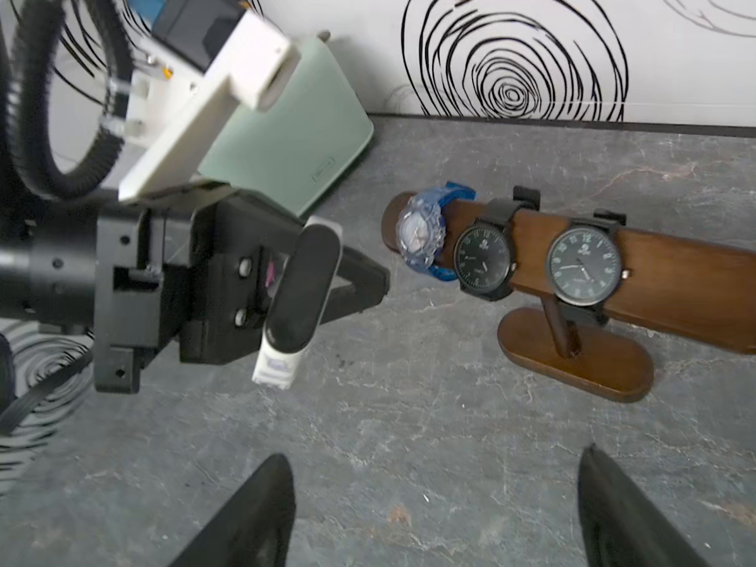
**find the forward offset of the white-strapped watch located at [302, 291] from the fingertips along the tool axis
I need it in cm. Number only.**
6.9

**State whether the white-strapped watch located at [302, 291] appears left or right of the gripper.**
left

**Tell me the sideways offset of the stand located at [697, 279] relative to the end effector. I need it in cm. Number only. Count right as positive.**
12.5

**Tell me the along-axis distance from the gripper's tips to the stand located at [697, 279]. I need it in cm. Number only.**
11.3

